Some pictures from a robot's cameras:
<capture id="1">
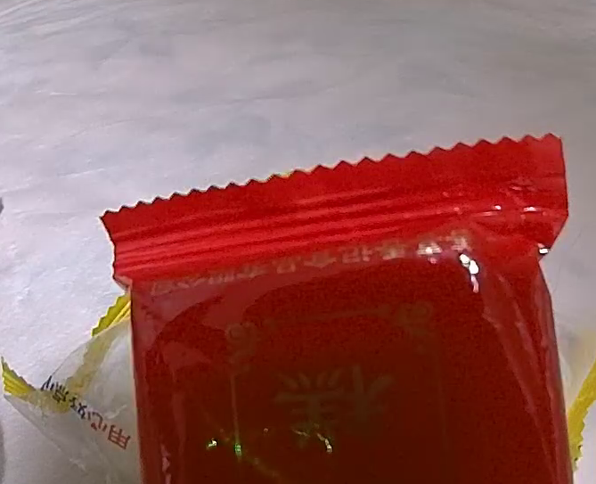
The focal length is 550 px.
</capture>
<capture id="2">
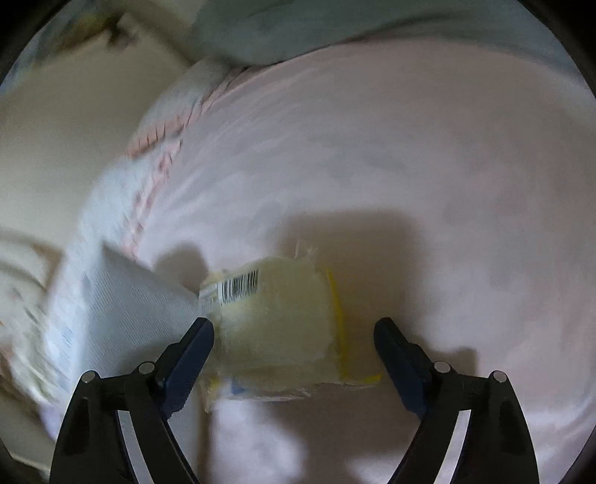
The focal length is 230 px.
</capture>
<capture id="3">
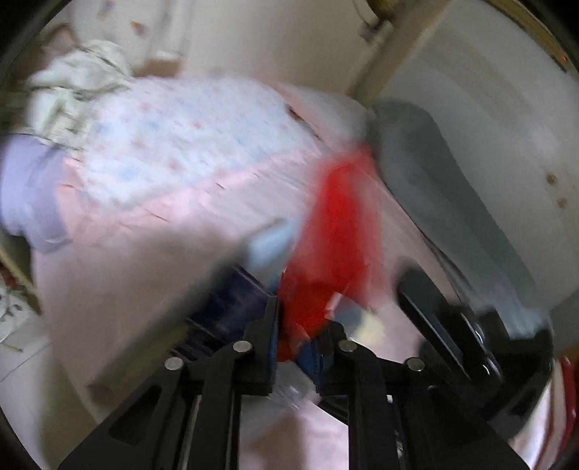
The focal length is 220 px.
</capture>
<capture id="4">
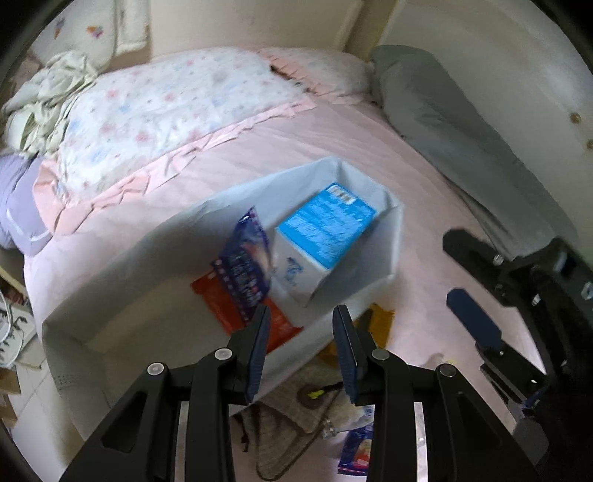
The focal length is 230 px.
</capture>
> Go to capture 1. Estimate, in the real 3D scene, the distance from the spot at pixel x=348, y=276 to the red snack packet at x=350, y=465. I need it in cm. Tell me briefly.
Roughly 2.2 cm.
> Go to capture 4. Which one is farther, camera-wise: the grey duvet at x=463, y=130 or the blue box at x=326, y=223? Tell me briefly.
Farther: the grey duvet
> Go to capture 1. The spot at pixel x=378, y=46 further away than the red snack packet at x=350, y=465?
Yes.
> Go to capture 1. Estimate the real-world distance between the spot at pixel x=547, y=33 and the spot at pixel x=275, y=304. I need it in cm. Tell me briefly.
That's roughly 29.8 cm.
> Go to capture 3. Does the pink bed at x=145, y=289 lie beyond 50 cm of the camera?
No.
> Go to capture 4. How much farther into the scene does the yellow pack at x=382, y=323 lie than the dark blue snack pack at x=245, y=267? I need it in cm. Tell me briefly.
7.0 cm.
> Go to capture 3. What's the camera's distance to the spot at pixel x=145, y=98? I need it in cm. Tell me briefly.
Roughly 28.7 cm.
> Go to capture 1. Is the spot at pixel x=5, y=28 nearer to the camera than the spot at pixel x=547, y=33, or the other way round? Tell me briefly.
Should be the spot at pixel x=547, y=33.
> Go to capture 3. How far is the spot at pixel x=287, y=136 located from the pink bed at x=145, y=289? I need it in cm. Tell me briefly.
They're about 47.8 cm apart.
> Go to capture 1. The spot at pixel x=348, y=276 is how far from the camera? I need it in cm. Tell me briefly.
Close to 6.5 cm.
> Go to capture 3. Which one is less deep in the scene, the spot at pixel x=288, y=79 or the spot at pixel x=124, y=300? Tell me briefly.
Pretty sure it's the spot at pixel x=124, y=300.
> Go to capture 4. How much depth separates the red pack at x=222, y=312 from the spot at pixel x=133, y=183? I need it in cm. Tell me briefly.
Close to 4.9 cm.
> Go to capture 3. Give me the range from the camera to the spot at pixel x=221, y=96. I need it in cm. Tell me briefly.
I'd say 44.6 cm.
